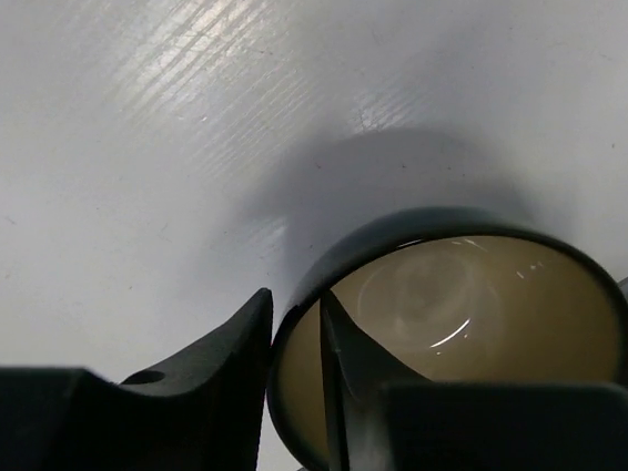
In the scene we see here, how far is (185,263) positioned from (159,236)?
0.017m

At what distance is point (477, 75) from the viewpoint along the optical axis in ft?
0.539

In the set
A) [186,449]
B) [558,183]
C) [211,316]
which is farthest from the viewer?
[211,316]

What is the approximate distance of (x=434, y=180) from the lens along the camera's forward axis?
0.181 m

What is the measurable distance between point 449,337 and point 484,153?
0.079 metres

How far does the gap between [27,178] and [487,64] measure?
190 millimetres

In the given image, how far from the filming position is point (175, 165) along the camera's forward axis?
7.03 inches

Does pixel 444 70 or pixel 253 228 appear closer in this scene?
pixel 444 70

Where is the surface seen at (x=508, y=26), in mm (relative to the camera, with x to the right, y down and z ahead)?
(70, -75, 157)

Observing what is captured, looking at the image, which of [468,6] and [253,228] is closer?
[468,6]

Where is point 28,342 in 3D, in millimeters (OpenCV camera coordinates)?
(-145, 55, 217)

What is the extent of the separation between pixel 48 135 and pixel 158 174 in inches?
1.77

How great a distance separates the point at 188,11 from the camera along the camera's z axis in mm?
155

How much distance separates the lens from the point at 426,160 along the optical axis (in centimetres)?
17.8

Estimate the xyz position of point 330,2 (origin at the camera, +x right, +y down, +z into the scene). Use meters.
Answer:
(0.006, -0.082, 0.154)

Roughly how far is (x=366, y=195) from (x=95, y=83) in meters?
0.114

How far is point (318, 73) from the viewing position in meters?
0.164

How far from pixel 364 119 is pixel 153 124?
83 mm

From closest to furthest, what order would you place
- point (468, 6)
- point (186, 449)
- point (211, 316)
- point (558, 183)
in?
point (186, 449), point (468, 6), point (558, 183), point (211, 316)

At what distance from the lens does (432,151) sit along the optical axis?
6.94 inches

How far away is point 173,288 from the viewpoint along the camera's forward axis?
8.00 inches

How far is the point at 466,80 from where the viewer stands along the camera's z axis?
165 mm

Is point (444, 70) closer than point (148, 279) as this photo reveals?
Yes
